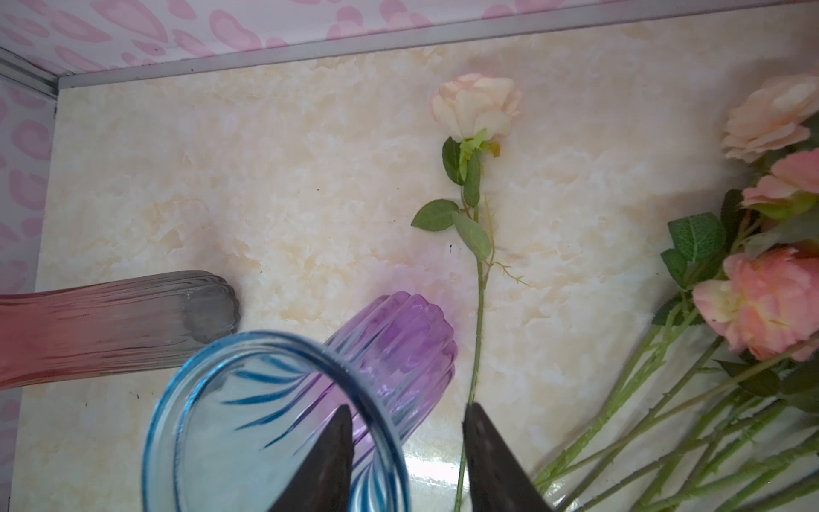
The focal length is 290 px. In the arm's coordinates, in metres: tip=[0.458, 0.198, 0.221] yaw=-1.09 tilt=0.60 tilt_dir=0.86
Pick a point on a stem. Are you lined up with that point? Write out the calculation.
Stem: pixel (698, 365)
Going straight down, the gripper lands at: (453, 327)
Error right in the picture ≈ 0.202 m
Error up in the picture ≈ -0.021 m
Picture right, in the arm's axes = (cos(yaw), sin(yaw)) = (cos(-1.09), sin(-1.09)) = (0.462, -0.887)
Picture up, in the arm's axes = (-sin(yaw), cos(yaw)) = (0.887, 0.462)
Move = error right × picture right + error up × picture up = 0.202 × (0.462, -0.887) + (-0.021) × (0.887, 0.462) = (0.075, -0.189) m
Goal = tip + move = (0.458, 0.198) + (0.075, -0.189) = (0.533, 0.009) m
Length of the move = √(0.075² + (-0.189)²) = 0.203 m
Lined up (within 0.02 m)? 0.203 ≥ 0.02, so no
